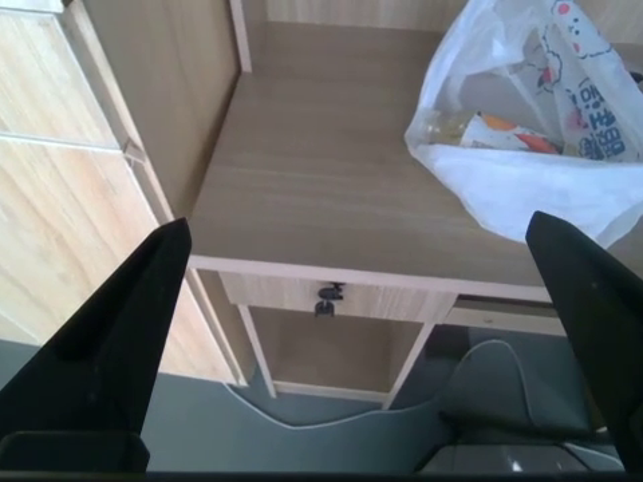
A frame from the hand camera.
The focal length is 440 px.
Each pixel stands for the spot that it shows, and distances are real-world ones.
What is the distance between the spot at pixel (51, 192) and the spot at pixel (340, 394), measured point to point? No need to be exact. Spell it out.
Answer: Seventy-five centimetres
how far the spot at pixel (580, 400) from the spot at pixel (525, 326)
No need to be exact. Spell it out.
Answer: Sixty-six centimetres
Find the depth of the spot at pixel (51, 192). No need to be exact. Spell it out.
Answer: Forty-eight centimetres
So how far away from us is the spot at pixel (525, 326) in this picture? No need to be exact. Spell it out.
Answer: Fifty-seven centimetres
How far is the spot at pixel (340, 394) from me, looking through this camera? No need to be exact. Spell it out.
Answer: One hundred two centimetres
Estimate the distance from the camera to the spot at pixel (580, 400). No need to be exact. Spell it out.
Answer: One hundred six centimetres
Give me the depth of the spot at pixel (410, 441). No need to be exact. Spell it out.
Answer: One hundred one centimetres
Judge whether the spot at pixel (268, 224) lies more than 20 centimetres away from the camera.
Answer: Yep
